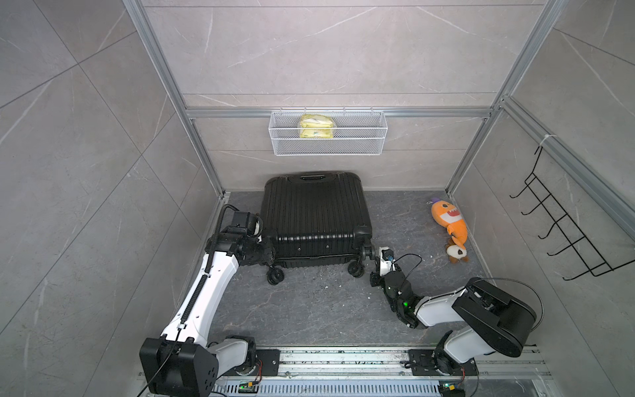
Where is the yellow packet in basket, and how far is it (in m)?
(312, 125), 0.895 m
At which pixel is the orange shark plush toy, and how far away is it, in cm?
(446, 214), 103.1 cm
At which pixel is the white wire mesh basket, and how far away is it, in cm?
(305, 132), 88.2 cm
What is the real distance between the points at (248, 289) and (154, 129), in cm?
64.0
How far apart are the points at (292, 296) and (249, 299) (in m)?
0.158
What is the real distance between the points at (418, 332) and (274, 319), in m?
0.493
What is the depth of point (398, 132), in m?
1.014
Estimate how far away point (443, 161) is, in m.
1.146
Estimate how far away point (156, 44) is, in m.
0.759
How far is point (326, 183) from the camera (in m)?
1.154
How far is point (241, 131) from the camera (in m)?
1.017
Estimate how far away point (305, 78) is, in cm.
85.4
